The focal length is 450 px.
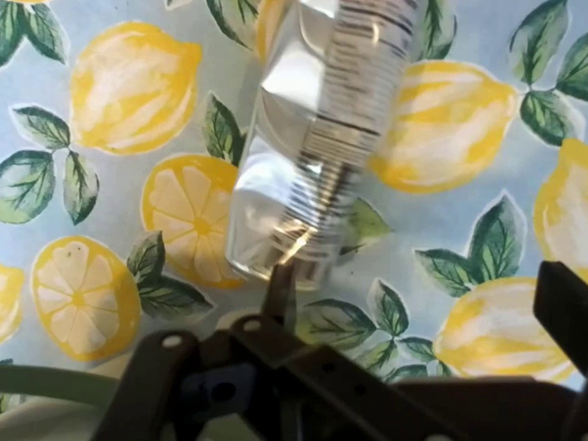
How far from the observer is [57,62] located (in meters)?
0.26

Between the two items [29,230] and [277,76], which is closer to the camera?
[277,76]

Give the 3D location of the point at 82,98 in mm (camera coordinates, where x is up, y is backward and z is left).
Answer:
(68, -264, 117)

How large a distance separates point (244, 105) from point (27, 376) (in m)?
0.16

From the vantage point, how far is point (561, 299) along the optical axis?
13.4cm

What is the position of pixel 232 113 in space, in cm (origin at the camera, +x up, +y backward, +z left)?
(5.8, -24.8, 3.3)

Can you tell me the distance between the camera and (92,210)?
10.91 inches

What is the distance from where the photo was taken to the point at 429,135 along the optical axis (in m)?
0.23

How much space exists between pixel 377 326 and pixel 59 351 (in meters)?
0.20

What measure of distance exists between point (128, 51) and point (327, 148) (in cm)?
13.5

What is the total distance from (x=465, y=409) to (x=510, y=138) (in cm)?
17.3

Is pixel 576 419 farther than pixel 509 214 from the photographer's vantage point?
No

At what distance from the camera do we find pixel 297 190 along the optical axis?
19.3 centimetres

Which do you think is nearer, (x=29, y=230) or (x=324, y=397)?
(x=324, y=397)

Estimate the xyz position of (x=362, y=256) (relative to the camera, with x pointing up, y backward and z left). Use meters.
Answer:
(-0.020, -0.248, -0.039)

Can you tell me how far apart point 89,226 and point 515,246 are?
0.24 m

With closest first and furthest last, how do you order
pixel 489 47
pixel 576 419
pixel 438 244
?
pixel 576 419 < pixel 489 47 < pixel 438 244

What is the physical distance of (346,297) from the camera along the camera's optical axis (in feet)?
0.84

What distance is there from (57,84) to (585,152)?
0.28 meters

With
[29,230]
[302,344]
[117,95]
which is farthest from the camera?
[29,230]

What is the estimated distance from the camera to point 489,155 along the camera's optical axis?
222mm

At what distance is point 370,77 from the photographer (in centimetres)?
18.4

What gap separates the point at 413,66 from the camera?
0.22m
